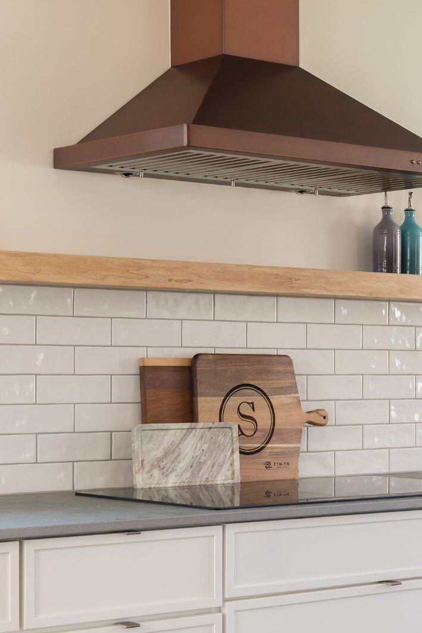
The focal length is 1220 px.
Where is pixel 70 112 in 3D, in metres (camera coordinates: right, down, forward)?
(-0.35, -0.51, 3.12)

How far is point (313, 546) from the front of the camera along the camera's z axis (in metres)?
2.67

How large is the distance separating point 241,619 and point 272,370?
38.0 inches

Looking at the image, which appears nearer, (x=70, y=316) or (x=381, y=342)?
(x=70, y=316)

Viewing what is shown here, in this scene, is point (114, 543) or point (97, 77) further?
point (97, 77)

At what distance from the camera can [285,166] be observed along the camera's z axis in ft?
10.1

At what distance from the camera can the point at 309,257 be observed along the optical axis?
353 centimetres

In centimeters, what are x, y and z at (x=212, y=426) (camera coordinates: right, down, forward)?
(0, 29, 314)

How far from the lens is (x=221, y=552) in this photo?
8.29 ft

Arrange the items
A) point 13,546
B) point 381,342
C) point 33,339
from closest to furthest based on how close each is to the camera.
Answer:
point 13,546 → point 33,339 → point 381,342

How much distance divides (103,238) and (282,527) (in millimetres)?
958

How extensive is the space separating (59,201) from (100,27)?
48 cm

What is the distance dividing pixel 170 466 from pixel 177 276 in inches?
18.9

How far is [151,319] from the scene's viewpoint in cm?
322

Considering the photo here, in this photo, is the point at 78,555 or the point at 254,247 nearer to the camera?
the point at 78,555

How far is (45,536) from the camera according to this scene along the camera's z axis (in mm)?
2307

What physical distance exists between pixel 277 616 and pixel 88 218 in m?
1.14

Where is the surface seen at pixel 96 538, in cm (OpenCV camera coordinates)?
(-22, 43, 237)

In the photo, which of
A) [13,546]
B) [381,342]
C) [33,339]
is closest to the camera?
[13,546]

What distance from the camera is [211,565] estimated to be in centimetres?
252

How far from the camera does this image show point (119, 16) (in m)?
3.22

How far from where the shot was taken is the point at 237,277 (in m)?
3.17

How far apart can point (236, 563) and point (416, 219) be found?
1571 mm
